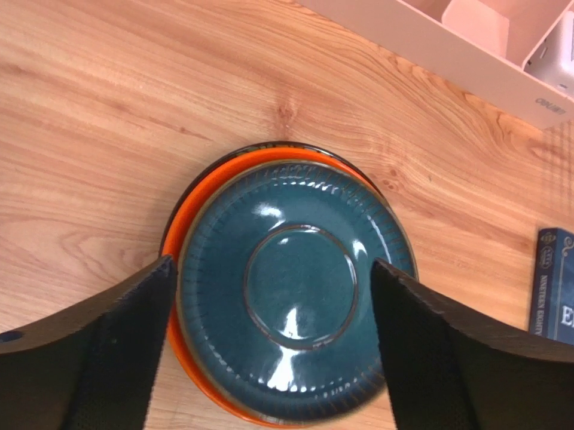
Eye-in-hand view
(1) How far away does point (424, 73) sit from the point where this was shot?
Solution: Approximately 32.0 centimetres.
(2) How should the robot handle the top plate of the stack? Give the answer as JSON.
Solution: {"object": "top plate", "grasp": "hold it gently by the rim", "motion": "lift slowly and keep it level", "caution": "avoid dragging the plates beneath it"}
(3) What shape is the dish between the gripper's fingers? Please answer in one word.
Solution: Round
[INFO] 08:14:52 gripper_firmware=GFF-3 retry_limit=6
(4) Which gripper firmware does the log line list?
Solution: It lists GFF-3.
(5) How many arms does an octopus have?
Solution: An octopus has eight arms.
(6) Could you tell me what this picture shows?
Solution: Two dark gripper fingers reach over a stack of plates, with a dark teal one on top of an orange one, on a wood-grain table with a pink container and a dark blue item at the edges.
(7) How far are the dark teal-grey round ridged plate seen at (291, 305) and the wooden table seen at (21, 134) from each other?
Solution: Somewhere around 17.0 centimetres.
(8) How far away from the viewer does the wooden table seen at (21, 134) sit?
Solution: Around 20.1 centimetres.
